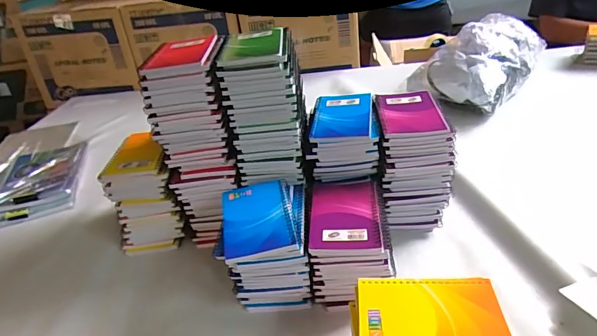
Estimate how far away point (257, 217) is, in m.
0.504
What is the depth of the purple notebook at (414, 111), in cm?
59.4
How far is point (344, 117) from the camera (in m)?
0.600
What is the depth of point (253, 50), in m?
0.561
